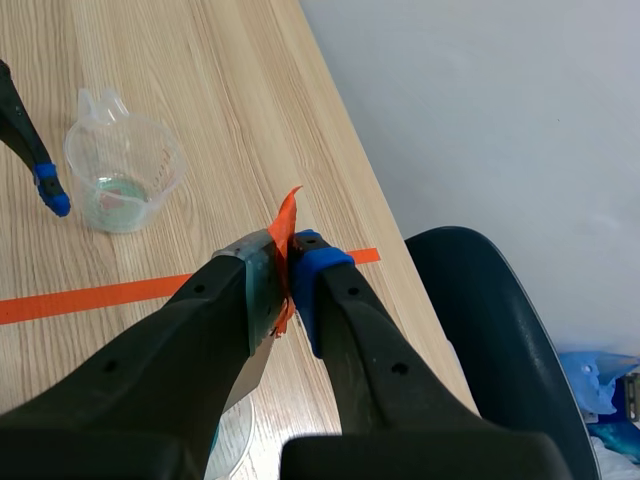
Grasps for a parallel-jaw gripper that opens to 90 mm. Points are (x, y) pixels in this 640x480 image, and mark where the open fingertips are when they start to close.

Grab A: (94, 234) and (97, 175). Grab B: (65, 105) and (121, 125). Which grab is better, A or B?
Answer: A

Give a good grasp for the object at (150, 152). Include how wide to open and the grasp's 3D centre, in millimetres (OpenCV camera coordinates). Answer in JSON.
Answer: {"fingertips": [[43, 169], [95, 181]], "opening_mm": 39, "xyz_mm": [-217, -53, 330]}

